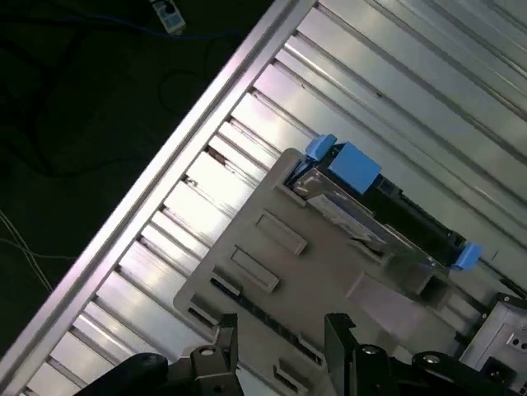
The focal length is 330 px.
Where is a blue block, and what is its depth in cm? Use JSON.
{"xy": [352, 165], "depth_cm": 19.2}
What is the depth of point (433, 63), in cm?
35.7
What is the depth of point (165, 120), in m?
1.186
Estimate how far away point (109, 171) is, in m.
1.180
